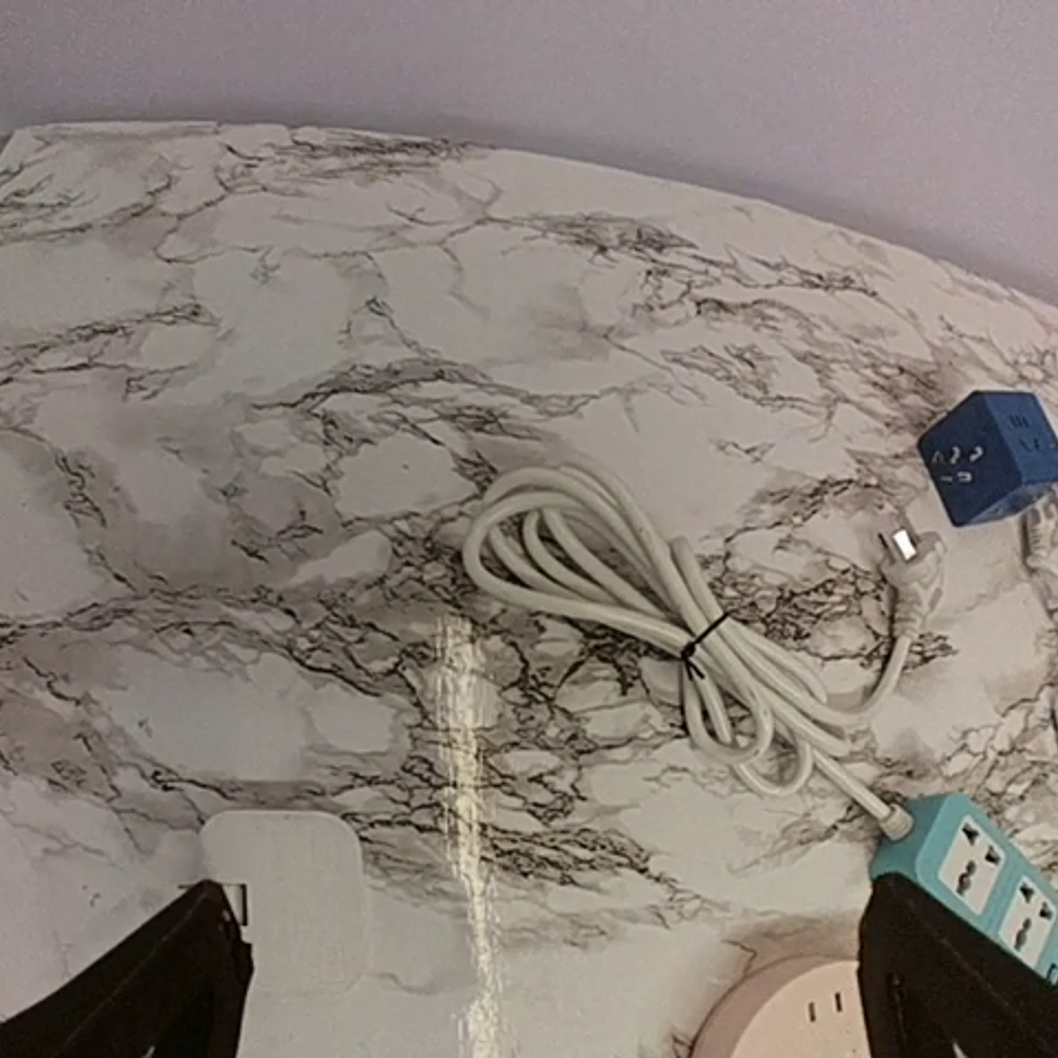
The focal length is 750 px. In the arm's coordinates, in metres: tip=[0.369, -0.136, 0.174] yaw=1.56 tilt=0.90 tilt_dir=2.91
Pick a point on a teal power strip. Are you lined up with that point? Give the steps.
Teal power strip: pixel (957, 854)
Where the gripper would land, going straight down: (423, 894)
Offset right in the image ≈ 0.219 m
Offset up in the image ≈ 0.000 m
Image right, in the arm's axes = (cos(yaw), sin(yaw)) = (cos(1.56), sin(1.56)) = (0.011, 1.000)
Image up, in the arm's axes = (-sin(yaw), cos(yaw)) = (-1.000, 0.011)
Move = offset right × image right + offset up × image up = 0.219 × (0.011, 1.000) + 0.000 × (-1.000, 0.011) = (0.002, 0.219) m
New position = tip + move = (0.369, -0.136) + (0.002, 0.219) = (0.371, 0.083) m
Distance to move = √(0.002² + 0.219²) = 0.219 m
Lined up (within 0.02 m)? 0.219 ≥ 0.02, so no
